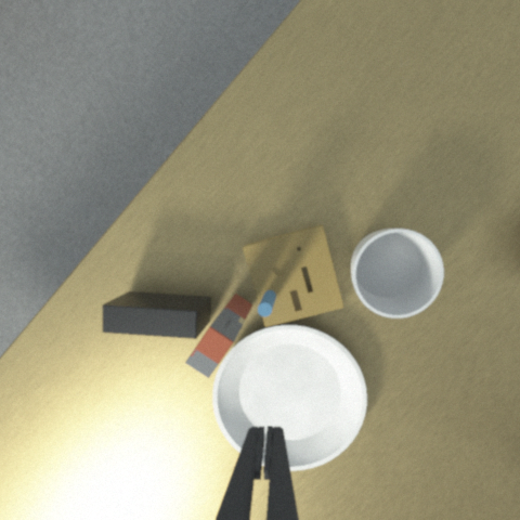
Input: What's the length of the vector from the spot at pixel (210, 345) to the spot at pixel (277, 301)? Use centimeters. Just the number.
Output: 10.4
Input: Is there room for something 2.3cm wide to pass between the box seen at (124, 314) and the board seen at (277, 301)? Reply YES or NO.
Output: YES
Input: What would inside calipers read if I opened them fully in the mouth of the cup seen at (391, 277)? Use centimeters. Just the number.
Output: 7.3
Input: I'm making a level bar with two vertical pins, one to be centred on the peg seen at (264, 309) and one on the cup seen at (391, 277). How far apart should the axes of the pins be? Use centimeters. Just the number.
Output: 11.8
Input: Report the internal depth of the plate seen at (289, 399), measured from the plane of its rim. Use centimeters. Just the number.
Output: 1.5
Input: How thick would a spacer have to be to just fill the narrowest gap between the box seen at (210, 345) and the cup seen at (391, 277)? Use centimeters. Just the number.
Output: 10.1
